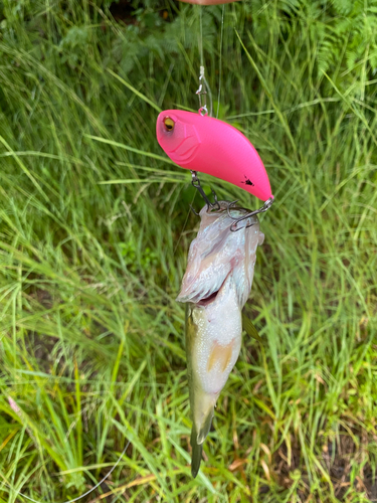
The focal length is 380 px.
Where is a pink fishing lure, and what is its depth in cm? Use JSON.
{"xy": [212, 150], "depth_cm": 19.0}
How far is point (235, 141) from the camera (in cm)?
18.6
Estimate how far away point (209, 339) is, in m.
0.222
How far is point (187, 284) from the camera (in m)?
0.214
